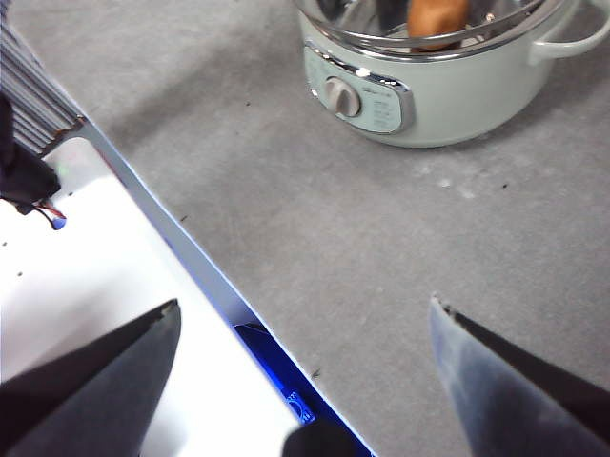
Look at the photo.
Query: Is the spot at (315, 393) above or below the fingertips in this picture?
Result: below
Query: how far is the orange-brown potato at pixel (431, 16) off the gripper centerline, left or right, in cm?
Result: right 10.6 centimeters
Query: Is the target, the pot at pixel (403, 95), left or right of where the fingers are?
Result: right
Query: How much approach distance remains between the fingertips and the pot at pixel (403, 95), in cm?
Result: 26.4 centimeters
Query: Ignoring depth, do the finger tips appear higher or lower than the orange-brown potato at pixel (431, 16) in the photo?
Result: lower
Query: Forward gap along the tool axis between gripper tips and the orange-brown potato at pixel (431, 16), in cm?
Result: 32.3 centimeters
